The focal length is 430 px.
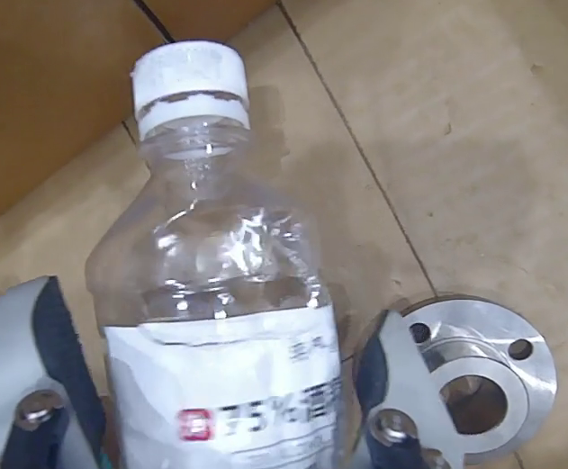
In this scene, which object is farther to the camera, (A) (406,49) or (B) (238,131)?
(A) (406,49)

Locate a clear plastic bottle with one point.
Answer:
(200, 230)

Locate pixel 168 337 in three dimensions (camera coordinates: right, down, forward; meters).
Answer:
(-0.027, 0.024, 0.098)

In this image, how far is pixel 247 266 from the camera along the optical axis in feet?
0.339

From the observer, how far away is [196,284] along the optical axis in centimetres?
10.1

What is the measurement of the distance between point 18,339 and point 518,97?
0.620 ft

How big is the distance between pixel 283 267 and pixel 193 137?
44 millimetres

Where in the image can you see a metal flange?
[473, 383]

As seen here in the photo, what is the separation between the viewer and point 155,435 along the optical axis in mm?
99

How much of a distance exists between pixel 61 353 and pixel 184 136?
2.58 inches

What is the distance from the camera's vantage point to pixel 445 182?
185 mm

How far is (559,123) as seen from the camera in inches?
7.07

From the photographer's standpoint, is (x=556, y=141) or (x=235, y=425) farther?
(x=556, y=141)

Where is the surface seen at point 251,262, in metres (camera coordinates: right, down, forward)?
(-0.008, 0.007, 0.104)

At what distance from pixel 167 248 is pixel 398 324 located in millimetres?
69

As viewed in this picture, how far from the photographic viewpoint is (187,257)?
101 millimetres

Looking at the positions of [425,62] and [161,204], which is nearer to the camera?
[161,204]

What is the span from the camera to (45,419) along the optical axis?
0.248ft

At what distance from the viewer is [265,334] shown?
0.334 ft
